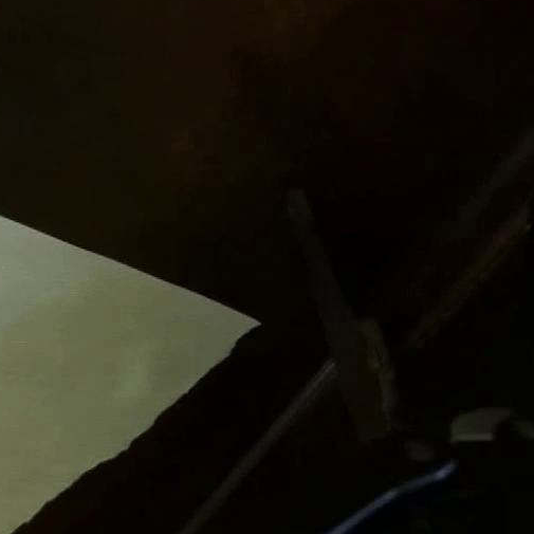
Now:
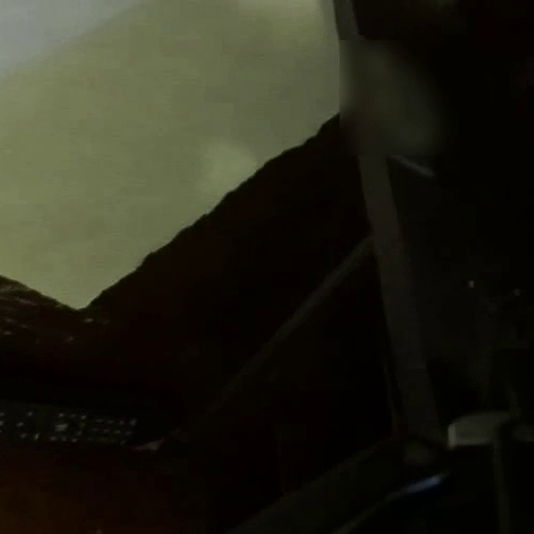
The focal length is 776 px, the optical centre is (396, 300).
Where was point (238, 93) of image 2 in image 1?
[44, 422]
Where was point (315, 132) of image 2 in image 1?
[122, 445]
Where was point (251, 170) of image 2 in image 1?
[63, 481]
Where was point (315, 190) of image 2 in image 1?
[128, 491]
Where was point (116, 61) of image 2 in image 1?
out of view
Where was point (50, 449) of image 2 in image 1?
out of view
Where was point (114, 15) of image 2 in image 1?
out of view
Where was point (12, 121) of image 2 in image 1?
out of view
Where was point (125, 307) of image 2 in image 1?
out of view
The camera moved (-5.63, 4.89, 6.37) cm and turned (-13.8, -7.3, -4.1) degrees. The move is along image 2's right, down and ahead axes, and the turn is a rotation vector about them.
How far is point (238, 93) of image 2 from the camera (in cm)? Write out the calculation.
Match in image 1: (44, 422)
Lens distortion: small
Without the rotation = (44, 422) rotated by (13.8, 7.3, 4.1) degrees = (158, 212)
Disparity in y = 212 − 93 = 119 px
Pixels from centre = 212 − 300 = -88 px
Depth = (focal length × move down − pixels from centre × move ahead) / disparity = (776 × 4.89 − (-88) × 6.37) / 119 = (3794.64 − (-560.56)) / 119 = 4355.2 / 119 = 36.6 cm
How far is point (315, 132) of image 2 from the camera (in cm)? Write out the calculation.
Match in image 1: (122, 445)
Lens distortion: small
Without the rotation = (122, 445) rotated by (13.8, 7.3, 4.1) degrees = (229, 239)
Disparity in y = 239 − 132 = 107 px
Pixels from centre = 239 − 300 = -61 px
Depth = (focal length × move down − pixels from centre × move ahead) / disparity = (776 × 4.89 − (-61) × 6.37) / 107 = (3794.64 − (-388.57)) / 107 = 4183.21 / 107 = 39.1 cm
